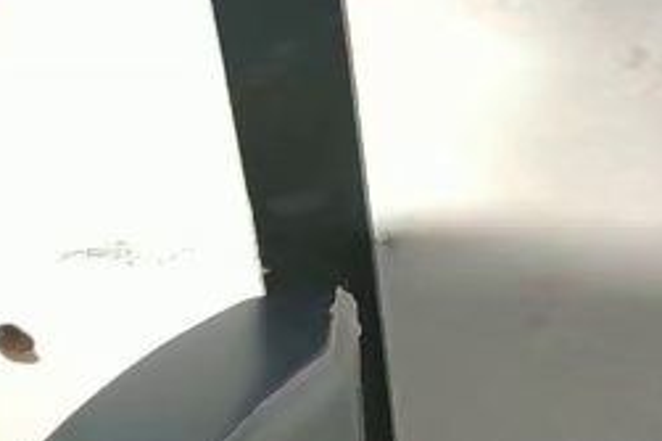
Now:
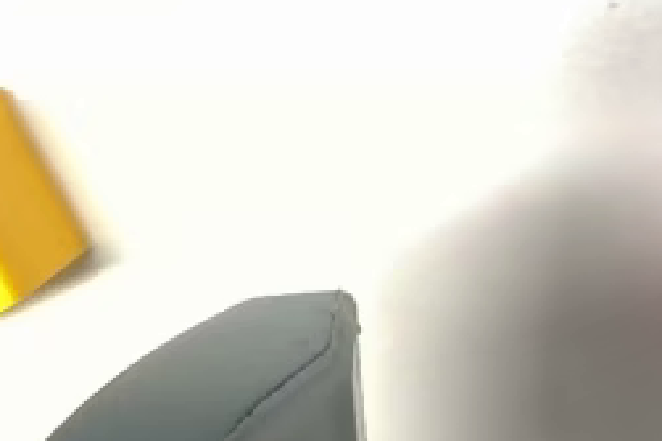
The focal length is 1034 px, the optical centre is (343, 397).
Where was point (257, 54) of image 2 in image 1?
out of view
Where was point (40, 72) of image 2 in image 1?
out of view
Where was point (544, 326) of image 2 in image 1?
out of view
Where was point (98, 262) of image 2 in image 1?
out of view
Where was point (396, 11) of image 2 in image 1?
out of view
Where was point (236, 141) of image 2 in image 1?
out of view
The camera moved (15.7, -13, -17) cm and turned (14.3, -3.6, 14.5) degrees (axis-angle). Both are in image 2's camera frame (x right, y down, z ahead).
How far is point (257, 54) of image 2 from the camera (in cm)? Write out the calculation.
Same point in image 1: out of view, so can't triangulate
Depth ≈ 21.7 cm
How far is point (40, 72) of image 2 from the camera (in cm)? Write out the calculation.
Same point in image 1: out of view, so can't triangulate
Depth ≈ 22.5 cm
